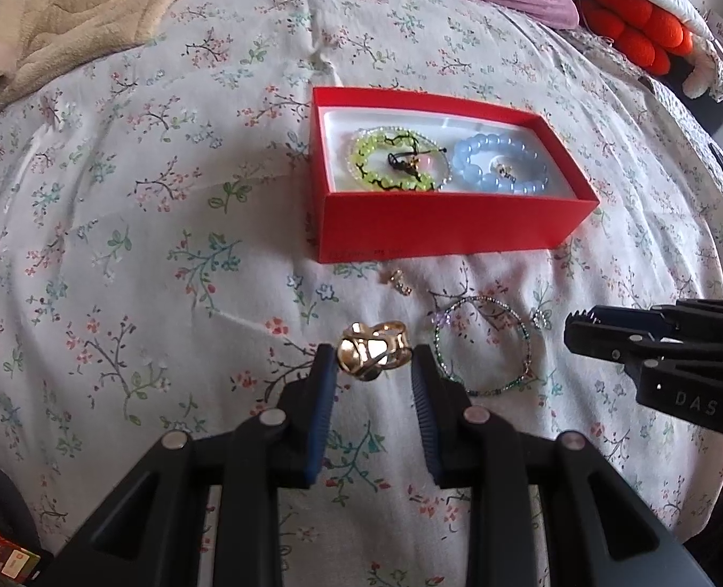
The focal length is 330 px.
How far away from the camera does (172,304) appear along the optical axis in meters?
0.159

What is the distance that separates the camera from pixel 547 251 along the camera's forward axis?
0.215m

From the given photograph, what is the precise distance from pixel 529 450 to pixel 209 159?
24.0 centimetres

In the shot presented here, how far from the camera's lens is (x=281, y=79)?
0.786 ft

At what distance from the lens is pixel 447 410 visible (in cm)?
8.2

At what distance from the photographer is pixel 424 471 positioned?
14.4 cm

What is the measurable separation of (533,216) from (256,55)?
0.305m

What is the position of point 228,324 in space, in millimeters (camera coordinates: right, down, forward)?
(-68, 17, 159)

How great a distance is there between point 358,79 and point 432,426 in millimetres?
294

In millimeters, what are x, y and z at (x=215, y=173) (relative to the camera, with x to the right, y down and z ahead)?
(-98, -79, 194)

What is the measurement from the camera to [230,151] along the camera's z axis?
204 mm

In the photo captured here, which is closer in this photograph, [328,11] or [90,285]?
[90,285]

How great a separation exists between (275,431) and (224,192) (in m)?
0.163

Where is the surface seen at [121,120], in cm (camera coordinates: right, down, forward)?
(-23.0, -15.8, 21.5)

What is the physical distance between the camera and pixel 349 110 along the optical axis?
18.5 cm

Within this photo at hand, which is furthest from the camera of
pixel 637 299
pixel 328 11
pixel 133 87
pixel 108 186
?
pixel 328 11

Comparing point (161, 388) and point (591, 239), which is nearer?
point (161, 388)

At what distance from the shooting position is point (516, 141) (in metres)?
0.202

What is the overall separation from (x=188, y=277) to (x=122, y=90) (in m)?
0.278

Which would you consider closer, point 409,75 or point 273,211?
point 273,211

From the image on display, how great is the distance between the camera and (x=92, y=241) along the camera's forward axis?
0.168 meters

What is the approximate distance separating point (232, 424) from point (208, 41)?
361mm

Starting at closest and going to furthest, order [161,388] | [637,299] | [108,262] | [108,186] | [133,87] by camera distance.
1. [161,388]
2. [108,262]
3. [108,186]
4. [637,299]
5. [133,87]
